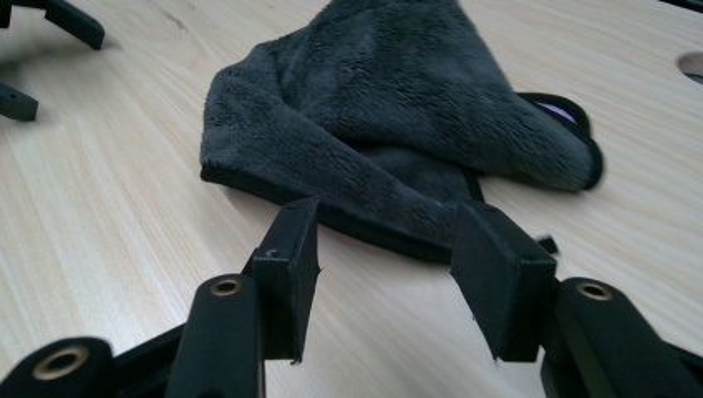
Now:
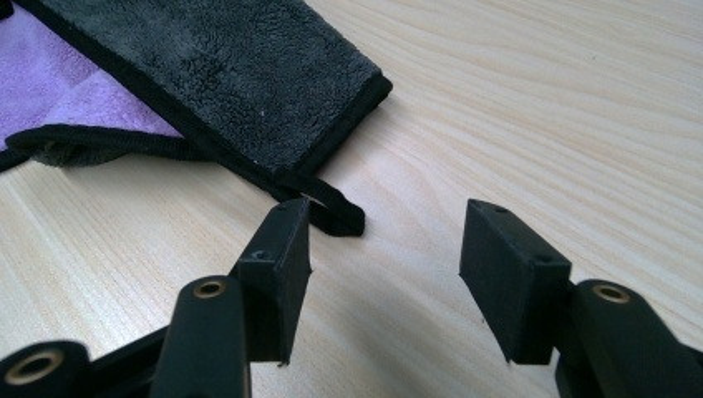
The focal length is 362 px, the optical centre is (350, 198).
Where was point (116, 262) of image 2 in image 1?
hidden
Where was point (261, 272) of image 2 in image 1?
on the gripper
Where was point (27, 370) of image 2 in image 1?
on the gripper
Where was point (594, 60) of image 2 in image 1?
out of view
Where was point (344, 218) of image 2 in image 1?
moved
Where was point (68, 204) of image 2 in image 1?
hidden
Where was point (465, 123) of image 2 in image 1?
[581, 258]
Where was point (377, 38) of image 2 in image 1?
hidden
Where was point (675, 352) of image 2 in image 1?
on the gripper
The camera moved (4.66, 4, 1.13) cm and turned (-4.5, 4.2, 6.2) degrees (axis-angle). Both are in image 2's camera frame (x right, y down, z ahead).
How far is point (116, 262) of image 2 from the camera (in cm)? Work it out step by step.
Same point in image 1: hidden, so can't triangulate
Estimated depth ≈ 14.2 cm
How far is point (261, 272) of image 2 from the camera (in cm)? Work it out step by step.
Same point in image 1: it moves with the camera, so can't triangulate
Estimated depth ≈ 7.0 cm
